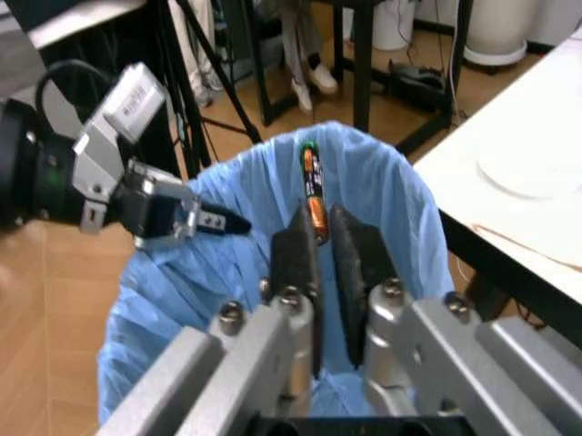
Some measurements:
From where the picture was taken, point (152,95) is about 20.7 centimetres away.
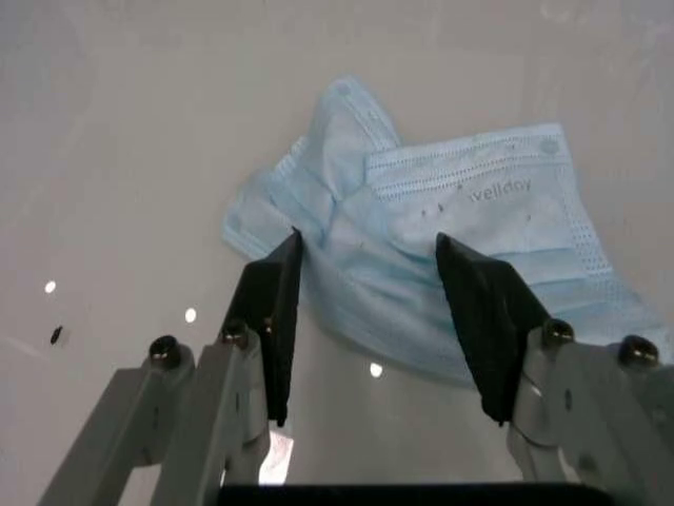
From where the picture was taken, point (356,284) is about 12.9 centimetres away.
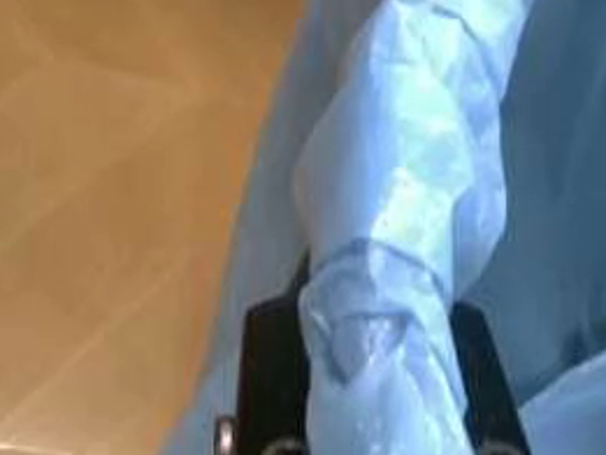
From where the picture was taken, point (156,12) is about 105.3 centimetres away.
